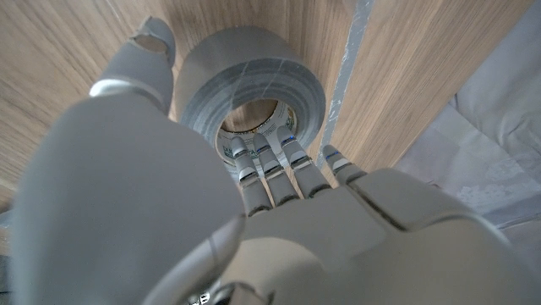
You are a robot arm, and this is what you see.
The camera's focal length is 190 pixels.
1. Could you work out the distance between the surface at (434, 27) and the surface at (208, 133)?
27.1 centimetres.
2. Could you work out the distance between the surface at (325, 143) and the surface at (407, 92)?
13.8 centimetres.
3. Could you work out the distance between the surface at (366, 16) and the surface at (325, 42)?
4.2 centimetres.
